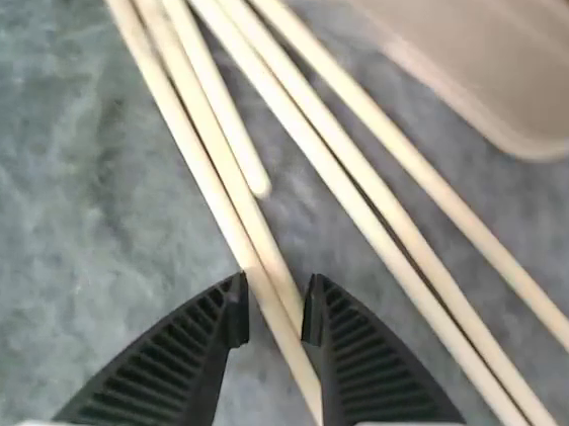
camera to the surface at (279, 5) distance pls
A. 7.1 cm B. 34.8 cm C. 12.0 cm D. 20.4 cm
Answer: C
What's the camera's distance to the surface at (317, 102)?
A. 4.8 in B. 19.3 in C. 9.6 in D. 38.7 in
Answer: A
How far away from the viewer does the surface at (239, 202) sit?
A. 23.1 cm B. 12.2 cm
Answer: B
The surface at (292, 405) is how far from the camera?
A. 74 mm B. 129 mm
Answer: B
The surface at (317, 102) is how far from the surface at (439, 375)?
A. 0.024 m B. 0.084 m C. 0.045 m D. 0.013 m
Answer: B
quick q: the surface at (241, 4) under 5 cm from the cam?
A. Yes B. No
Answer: B
